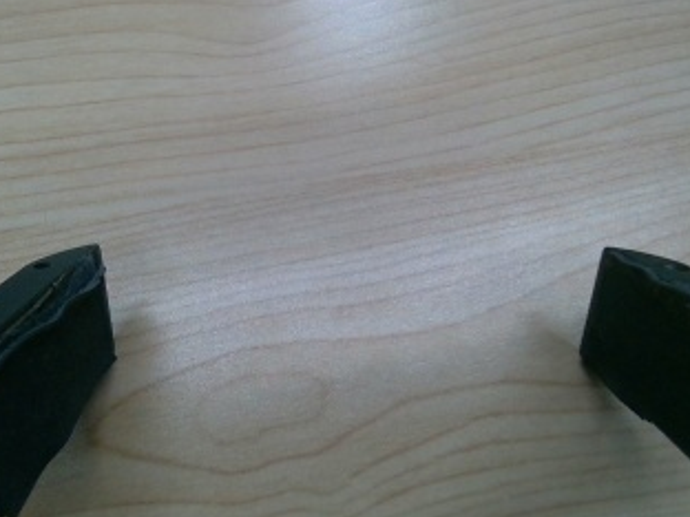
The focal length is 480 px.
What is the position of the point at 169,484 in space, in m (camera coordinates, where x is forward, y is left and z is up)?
(0.103, 0.039, -0.050)

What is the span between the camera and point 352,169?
0.461 ft

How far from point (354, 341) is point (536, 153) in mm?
79

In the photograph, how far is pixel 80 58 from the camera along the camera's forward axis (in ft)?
0.49

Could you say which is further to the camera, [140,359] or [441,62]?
[441,62]

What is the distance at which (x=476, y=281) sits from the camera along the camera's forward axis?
5.06 inches

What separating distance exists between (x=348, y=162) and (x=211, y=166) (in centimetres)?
4.0

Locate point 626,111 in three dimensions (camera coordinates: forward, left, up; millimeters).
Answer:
(157, -86, 45)

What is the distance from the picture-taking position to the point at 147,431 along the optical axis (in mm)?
107

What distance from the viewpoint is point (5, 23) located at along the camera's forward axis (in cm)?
15.5

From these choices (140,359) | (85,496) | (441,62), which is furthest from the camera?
(441,62)

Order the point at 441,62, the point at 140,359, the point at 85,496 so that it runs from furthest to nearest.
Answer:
the point at 441,62 → the point at 140,359 → the point at 85,496

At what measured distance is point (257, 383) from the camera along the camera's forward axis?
4.45 inches

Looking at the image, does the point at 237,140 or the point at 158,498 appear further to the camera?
the point at 237,140

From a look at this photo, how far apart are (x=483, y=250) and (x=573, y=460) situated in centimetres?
5.3

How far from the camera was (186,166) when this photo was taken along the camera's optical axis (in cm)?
13.7

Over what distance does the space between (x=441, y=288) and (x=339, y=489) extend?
0.06 metres

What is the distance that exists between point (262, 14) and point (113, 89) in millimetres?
57

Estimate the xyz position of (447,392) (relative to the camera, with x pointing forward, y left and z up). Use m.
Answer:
(0.116, -0.024, -0.032)

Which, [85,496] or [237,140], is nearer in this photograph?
[85,496]

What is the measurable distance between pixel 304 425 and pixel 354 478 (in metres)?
0.02

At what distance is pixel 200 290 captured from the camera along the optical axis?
0.398 ft

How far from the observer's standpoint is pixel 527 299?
12.8 centimetres
